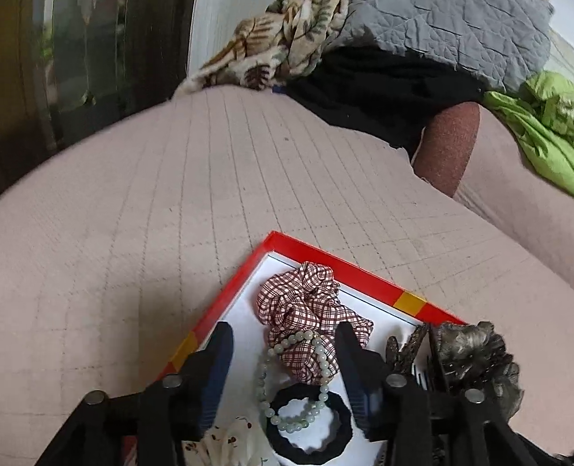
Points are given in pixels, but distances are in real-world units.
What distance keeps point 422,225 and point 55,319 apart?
17.88 inches

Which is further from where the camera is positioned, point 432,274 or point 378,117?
point 378,117

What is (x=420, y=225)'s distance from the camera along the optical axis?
0.36 meters

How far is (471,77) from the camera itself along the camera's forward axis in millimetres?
470

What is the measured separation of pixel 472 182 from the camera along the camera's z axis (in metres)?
0.47

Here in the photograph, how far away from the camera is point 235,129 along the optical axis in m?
0.45

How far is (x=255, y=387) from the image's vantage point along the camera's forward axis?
0.16 meters

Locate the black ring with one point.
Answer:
(308, 449)

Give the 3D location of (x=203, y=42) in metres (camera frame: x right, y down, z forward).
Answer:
(-0.316, -0.743, 0.825)

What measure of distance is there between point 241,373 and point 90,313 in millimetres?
134

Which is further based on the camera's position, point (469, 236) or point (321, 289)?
point (469, 236)

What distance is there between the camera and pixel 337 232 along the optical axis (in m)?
0.31

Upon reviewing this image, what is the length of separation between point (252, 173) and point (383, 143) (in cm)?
32.9

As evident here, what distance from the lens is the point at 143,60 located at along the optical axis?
26.99 inches

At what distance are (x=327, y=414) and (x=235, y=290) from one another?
0.11 m

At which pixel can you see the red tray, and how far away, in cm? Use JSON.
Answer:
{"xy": [330, 264], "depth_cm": 23.0}

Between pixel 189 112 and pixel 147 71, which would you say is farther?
pixel 147 71

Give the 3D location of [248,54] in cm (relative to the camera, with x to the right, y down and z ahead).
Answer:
(-9.3, -45.0, 56.7)

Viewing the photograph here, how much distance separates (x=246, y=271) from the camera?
21.0 centimetres
